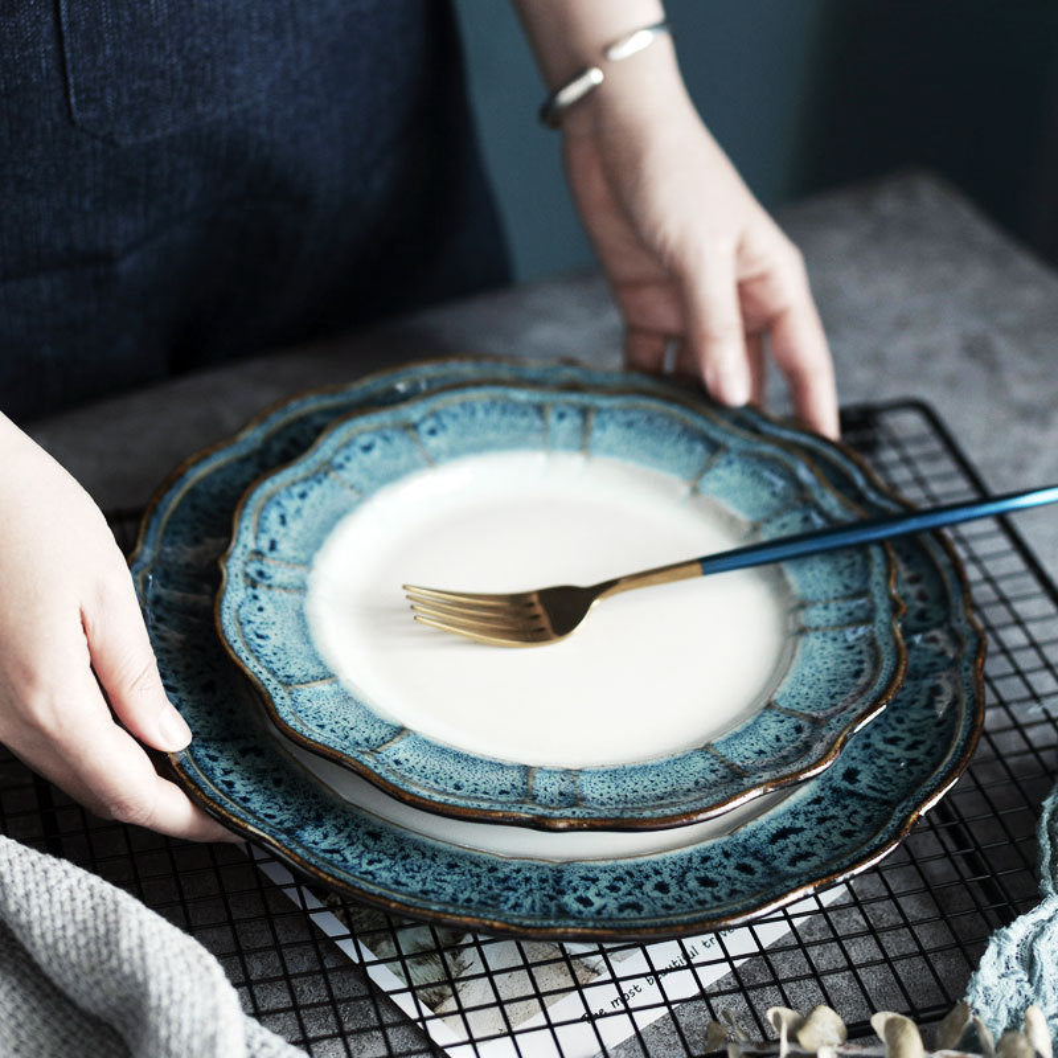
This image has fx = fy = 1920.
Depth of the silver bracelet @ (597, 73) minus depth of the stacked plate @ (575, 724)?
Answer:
16.1 cm
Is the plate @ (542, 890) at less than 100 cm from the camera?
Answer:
yes
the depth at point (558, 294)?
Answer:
85.6 cm
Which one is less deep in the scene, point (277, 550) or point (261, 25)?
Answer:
point (277, 550)
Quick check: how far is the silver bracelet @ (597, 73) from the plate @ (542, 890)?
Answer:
34.7 cm
